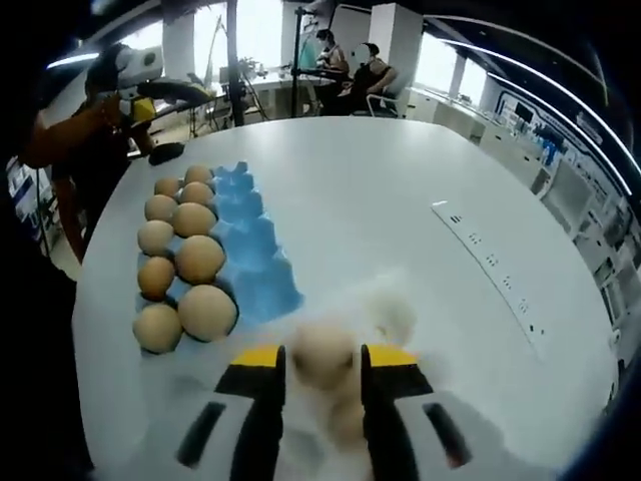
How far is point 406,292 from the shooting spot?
15.7 cm

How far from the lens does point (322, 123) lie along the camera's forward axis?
0.500 meters

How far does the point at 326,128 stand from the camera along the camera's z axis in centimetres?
47.2

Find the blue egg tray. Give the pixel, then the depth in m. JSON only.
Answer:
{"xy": [258, 266], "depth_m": 0.174}

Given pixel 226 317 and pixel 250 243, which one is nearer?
pixel 226 317

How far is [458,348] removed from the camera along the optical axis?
0.412ft

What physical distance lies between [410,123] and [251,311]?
774 millimetres

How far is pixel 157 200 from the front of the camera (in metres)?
0.178

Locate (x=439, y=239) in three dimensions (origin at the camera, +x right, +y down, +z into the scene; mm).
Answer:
(149, -9, 244)

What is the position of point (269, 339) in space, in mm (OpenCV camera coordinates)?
(-35, 61, 126)

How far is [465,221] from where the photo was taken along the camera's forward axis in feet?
0.906

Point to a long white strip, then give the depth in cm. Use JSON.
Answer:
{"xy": [493, 269], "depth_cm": 21.9}

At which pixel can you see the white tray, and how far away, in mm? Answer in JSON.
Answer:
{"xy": [392, 313], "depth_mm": 147}

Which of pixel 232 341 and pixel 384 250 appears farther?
pixel 384 250

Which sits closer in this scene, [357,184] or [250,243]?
[250,243]

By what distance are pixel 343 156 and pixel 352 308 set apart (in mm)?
305

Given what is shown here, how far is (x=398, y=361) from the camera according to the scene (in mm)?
82

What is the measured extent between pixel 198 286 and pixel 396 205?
25.8cm

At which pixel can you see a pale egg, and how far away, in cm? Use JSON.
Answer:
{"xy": [323, 351], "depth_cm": 11.3}

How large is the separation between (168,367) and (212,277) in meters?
0.081

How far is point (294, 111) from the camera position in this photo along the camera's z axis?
5.031ft
